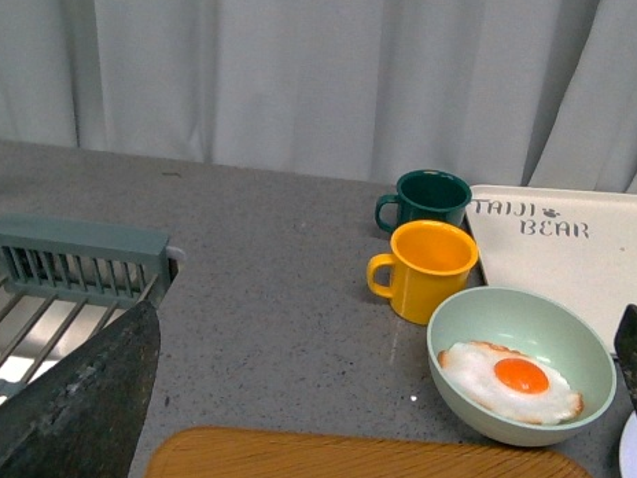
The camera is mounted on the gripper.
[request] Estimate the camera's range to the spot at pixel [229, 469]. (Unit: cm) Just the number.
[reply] 35.7
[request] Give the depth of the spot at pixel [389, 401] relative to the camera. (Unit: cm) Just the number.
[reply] 42.0
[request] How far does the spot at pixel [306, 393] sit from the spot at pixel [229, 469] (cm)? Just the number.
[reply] 8.7
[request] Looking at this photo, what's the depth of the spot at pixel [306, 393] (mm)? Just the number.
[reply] 424
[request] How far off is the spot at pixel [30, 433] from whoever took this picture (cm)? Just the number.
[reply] 6.8
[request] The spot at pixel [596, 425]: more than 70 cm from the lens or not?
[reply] no
